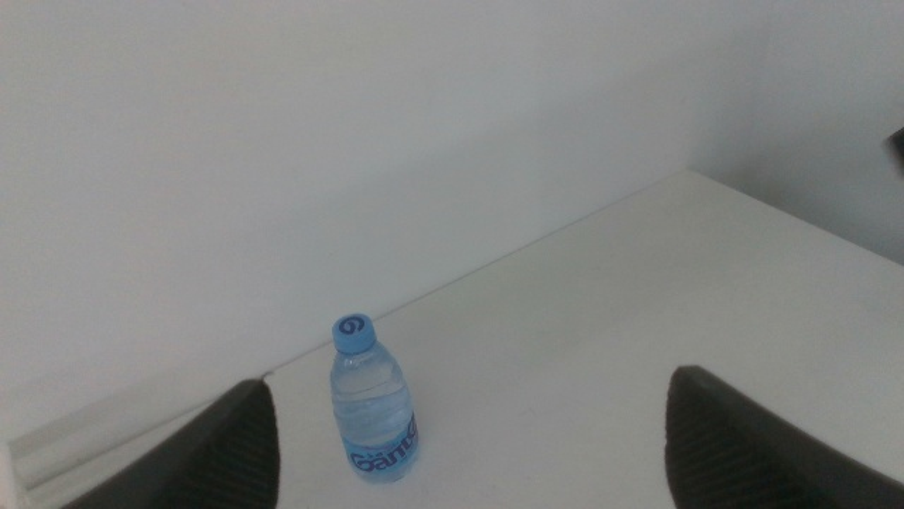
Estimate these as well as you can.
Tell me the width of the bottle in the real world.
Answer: 60 mm.
